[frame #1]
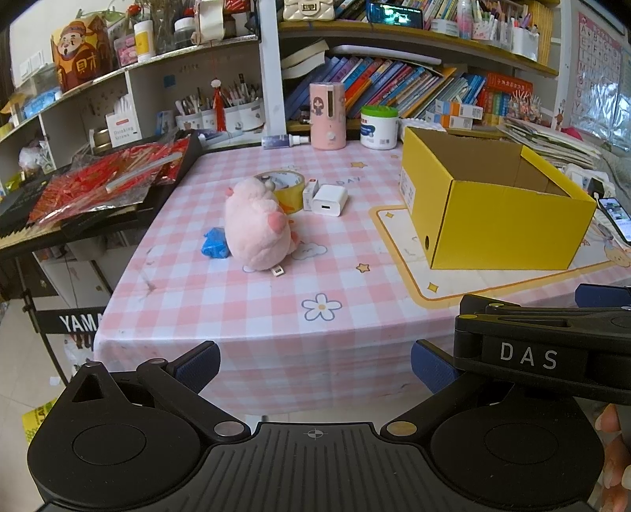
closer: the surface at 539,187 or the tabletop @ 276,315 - the tabletop @ 276,315
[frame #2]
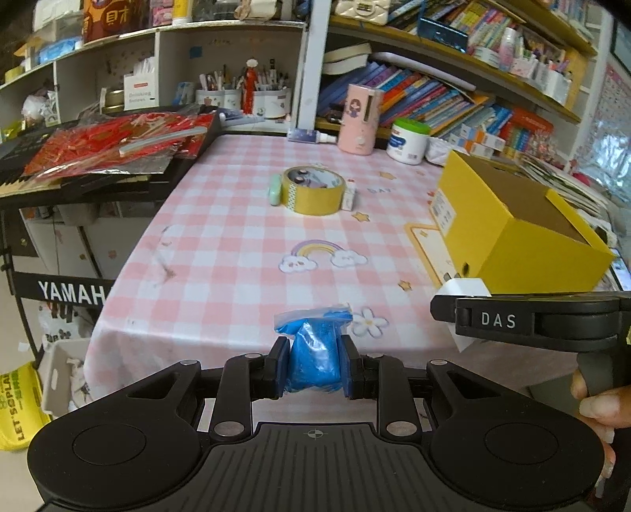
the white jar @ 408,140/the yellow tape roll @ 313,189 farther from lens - the white jar
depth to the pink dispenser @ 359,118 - 58.5 cm
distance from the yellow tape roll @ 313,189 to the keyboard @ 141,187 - 30.6 cm
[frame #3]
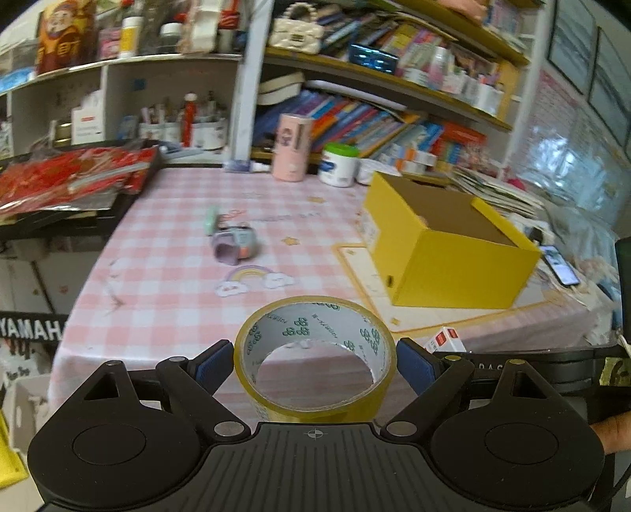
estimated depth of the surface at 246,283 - 36.5 cm
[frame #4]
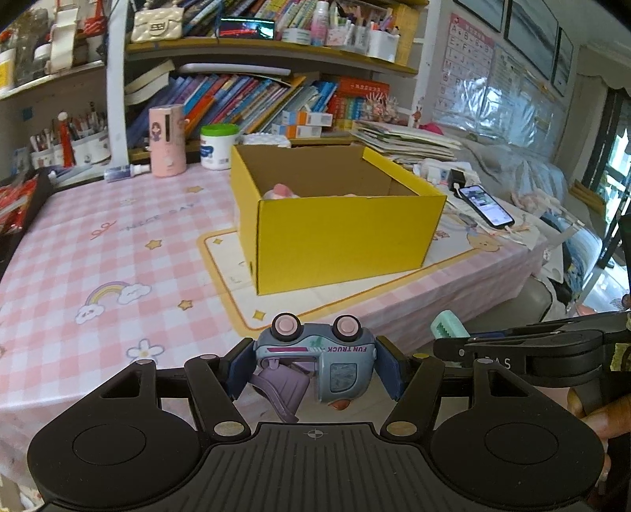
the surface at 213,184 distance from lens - 56.8 cm
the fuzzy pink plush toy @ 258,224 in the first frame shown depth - 29.1 cm
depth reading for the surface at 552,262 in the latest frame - 103.5 cm
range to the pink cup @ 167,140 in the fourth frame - 53.6 cm
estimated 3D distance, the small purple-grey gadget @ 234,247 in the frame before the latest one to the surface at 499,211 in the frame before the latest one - 80.7 cm
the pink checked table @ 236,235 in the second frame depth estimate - 35.3 cm
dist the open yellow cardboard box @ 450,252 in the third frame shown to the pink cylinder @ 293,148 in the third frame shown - 46.6 cm
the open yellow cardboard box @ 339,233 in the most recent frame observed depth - 31.5 cm
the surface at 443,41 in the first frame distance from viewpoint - 58.1 cm
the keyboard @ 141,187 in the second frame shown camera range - 43.3 cm
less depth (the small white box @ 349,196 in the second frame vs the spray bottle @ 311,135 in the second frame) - the small white box
